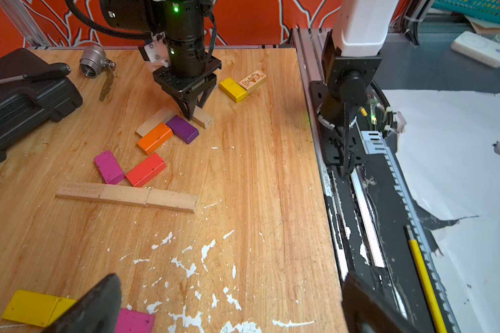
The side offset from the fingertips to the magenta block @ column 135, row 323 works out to 11.3cm to the left.
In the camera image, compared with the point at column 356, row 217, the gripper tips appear lower.
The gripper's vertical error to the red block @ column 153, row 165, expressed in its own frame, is 9.4cm down.
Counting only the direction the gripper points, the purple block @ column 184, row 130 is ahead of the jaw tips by 33.1cm.
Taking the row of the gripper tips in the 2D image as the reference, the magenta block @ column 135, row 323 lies below it.
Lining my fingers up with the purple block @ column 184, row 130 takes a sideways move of 8.7cm to the left.
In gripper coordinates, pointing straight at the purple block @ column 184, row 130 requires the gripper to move down.
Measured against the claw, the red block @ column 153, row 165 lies left.
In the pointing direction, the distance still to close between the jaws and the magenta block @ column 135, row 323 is 8.9cm.
